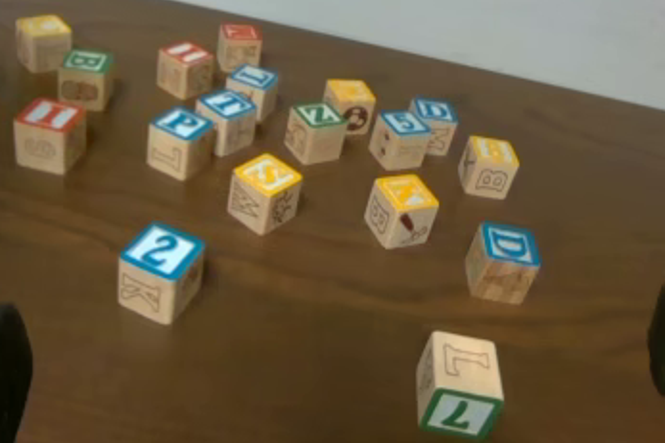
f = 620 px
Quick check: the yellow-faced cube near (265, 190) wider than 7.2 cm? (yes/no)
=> no
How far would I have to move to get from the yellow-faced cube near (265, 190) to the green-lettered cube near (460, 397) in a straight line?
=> 14.6 cm
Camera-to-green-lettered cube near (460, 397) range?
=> 26.0 cm
